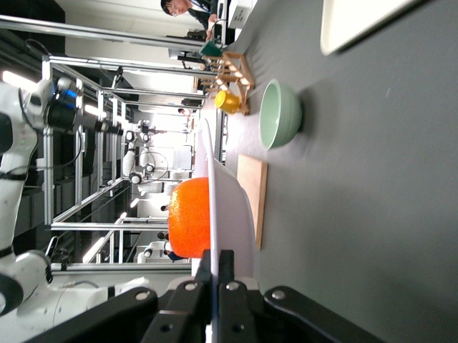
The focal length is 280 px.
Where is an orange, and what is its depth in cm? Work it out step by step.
Location: (189, 203)
Edge pixels: (188, 180), (189, 257)
Size in the image = sqrt((189 - 188)^2 + (257 - 180)^2) = 77 px
Physical size ≈ 5.9 cm
Distance = focal length * physical size / size in the image = 280 * 5.9 / 77 = 21.5 cm
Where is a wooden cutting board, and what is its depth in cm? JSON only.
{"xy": [252, 169], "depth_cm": 81.2}
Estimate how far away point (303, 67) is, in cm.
52.3
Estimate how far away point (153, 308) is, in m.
0.108
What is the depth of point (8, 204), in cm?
66.5
